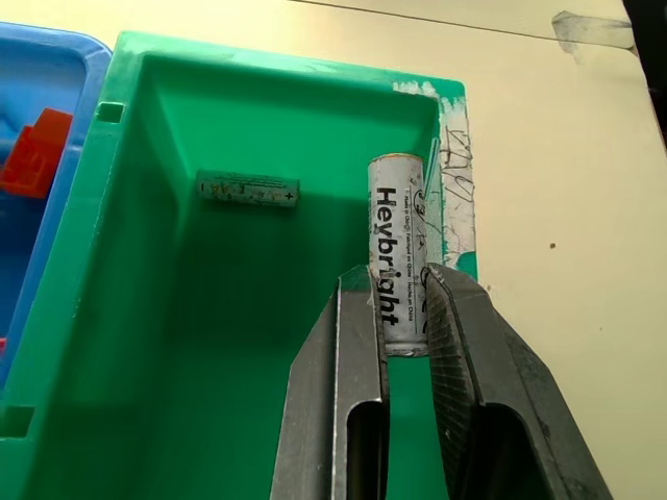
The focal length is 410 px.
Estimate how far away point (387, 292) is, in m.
0.097
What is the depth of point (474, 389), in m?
0.060
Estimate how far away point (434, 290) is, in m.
0.089
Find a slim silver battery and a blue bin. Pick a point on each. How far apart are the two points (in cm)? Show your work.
Slim silver battery: pixel (397, 221), depth ≈ 10.6 cm
Blue bin: pixel (52, 68), depth ≈ 16.0 cm
Gap in the image plane ≈ 14.1 cm
Depth gap = 16.0 - 10.6 = 5.4 cm
Straight-line distance = √(gap in the image plane² + depth gap²) = √(14.1² + 5.4²) = 15.1 cm
